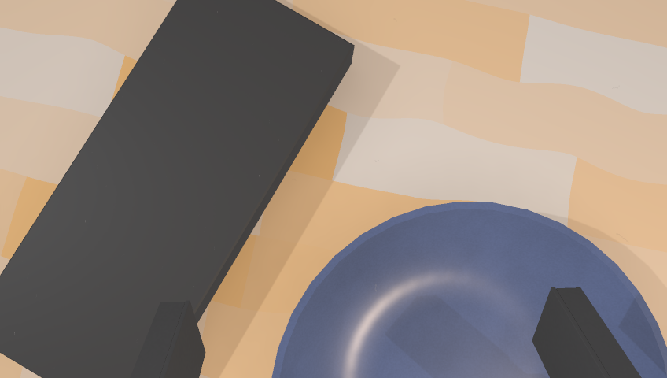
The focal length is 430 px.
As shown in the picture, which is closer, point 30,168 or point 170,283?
point 170,283

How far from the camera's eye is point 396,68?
0.21 metres

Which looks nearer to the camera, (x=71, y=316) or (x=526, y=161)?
(x=71, y=316)

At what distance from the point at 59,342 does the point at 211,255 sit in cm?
6.9

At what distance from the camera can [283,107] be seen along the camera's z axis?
0.18 meters

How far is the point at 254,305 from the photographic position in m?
0.20

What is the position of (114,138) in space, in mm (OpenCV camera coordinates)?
(-91, -21, 178)

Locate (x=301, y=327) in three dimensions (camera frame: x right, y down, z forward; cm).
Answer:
(-1.3, 5.5, 17.1)

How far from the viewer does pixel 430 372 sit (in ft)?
0.63

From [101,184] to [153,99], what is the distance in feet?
0.14

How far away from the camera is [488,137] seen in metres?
0.20

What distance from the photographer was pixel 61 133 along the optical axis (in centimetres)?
20.1

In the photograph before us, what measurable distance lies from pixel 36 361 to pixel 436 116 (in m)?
0.20

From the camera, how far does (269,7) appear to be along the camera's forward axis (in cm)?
18.4

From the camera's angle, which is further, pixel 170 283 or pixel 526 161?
pixel 526 161

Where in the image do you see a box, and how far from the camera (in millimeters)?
[167, 183], 177 millimeters

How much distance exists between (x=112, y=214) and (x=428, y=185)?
138 millimetres

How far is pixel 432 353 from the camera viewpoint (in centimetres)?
19.2
